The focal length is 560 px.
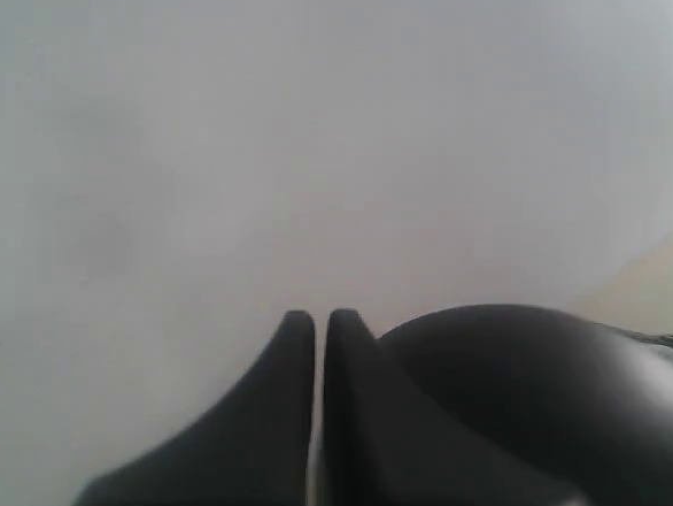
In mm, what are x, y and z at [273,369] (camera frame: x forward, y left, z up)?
(91, 10, -18)

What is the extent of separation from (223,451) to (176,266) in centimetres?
34.2

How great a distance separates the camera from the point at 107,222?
378mm

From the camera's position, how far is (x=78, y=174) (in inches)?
14.53

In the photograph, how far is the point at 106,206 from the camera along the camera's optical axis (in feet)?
1.24

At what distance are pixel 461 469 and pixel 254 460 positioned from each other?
22 mm

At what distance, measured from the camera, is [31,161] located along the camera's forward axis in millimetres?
359

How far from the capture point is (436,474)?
0.206 feet

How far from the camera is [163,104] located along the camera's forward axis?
38.2 centimetres

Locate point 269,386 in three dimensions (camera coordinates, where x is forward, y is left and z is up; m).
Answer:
(0.084, 0.010, -0.020)

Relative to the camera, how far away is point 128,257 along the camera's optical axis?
0.38 meters

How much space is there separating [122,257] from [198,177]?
74 millimetres

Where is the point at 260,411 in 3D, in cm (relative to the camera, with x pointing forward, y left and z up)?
(7.6, 1.0, -2.1)

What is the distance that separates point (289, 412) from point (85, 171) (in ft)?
1.12

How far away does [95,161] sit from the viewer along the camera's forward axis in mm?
372

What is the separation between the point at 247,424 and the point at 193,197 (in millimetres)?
338

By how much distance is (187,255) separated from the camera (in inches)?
15.54
